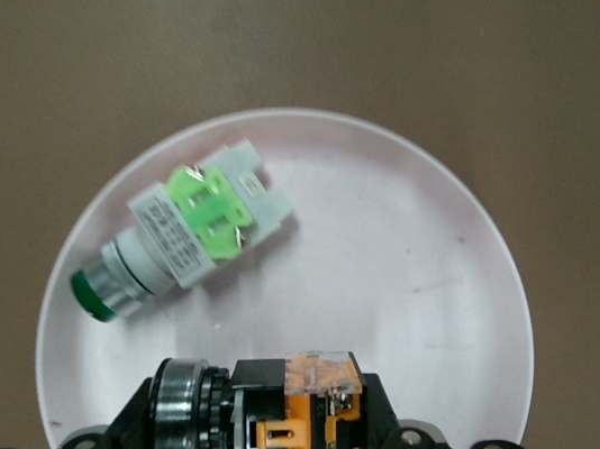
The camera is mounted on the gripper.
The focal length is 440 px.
- Between the switch at (292, 420) and the pink plate at (455, 247), what's closest to the camera?
- The switch.
- Depth of the surface at (34, 55) from the viewer? Round it.
- 0.18 m.
- Checking: how far is the surface at (428, 342) from my camera right now? Round it.
- 0.18 m.
